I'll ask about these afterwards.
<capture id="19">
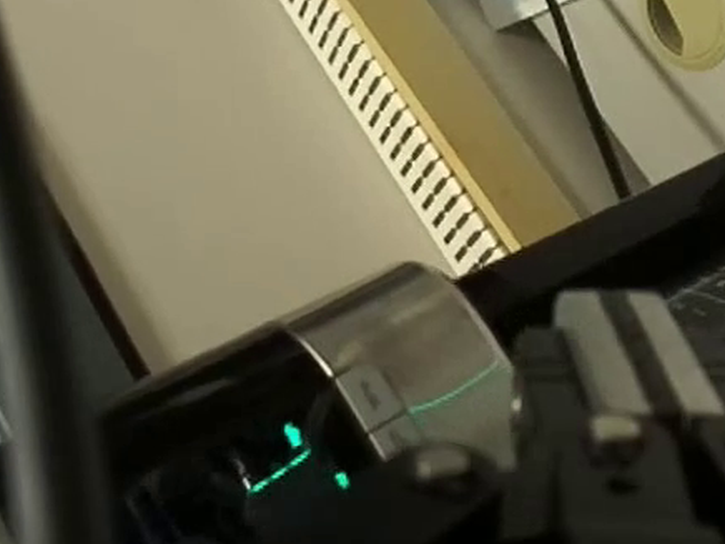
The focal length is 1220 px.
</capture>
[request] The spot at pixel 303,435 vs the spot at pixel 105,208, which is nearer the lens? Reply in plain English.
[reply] Out of the spot at pixel 303,435 and the spot at pixel 105,208, closest to the camera is the spot at pixel 303,435.
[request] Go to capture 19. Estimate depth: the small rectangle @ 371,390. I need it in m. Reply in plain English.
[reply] The distance between the lens and the small rectangle @ 371,390 is 0.296 metres.
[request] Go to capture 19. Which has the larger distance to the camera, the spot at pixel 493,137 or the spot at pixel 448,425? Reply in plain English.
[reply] Between the spot at pixel 493,137 and the spot at pixel 448,425, the greater distance from the camera belongs to the spot at pixel 493,137.
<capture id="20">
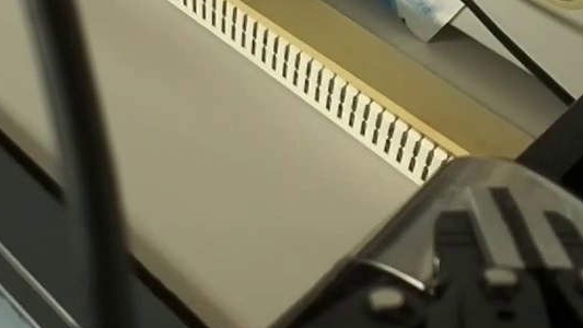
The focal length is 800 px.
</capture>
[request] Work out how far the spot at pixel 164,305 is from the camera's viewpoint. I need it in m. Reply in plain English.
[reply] Relative to the camera, the spot at pixel 164,305 sits at a depth of 0.571 metres.
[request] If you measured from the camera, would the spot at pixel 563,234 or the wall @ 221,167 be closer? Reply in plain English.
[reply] In the depth comparison of the spot at pixel 563,234 and the wall @ 221,167, the closer one is the spot at pixel 563,234.
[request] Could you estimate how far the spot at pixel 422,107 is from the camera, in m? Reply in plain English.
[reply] The spot at pixel 422,107 appears at a camera distance of 0.593 metres.
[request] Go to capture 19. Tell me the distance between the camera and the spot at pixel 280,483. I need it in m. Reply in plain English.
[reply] The estimated depth of the spot at pixel 280,483 from the camera is 0.302 metres.
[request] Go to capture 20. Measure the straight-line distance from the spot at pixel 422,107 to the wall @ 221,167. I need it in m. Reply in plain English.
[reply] The straight-line distance between the spot at pixel 422,107 and the wall @ 221,167 is 0.169 metres.
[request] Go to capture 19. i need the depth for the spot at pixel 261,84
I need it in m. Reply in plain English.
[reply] Along the camera's viewing axis, the spot at pixel 261,84 is 0.768 metres out.
